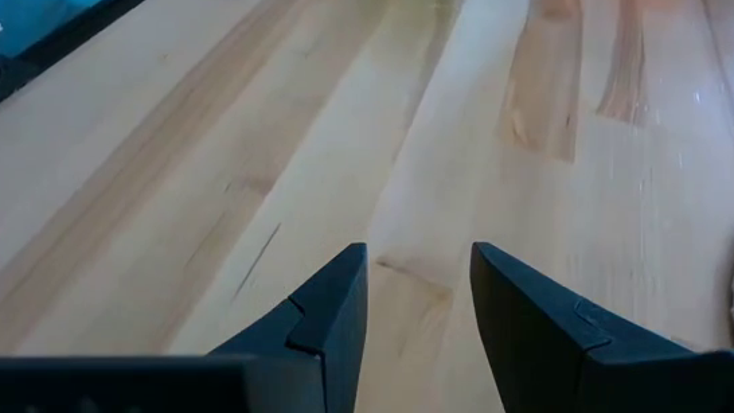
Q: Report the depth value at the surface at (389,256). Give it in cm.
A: approx. 18 cm
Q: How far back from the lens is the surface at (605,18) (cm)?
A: approx. 31 cm
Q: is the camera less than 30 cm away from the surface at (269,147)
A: yes
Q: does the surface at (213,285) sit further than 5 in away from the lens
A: yes
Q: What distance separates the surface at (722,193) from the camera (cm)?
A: approx. 21 cm
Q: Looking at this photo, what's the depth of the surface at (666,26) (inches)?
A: approx. 12 in
